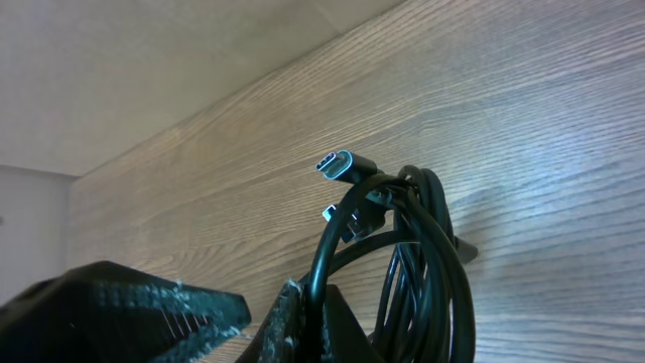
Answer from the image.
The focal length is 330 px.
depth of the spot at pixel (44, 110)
55.3 centimeters.
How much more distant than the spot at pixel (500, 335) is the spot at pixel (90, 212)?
50.0 centimeters.
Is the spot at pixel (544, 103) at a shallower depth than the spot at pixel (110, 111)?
Yes.
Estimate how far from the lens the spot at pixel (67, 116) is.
57.8 centimeters.
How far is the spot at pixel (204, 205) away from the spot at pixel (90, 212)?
44.1 centimeters.
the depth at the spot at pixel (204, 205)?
56.9 centimeters.
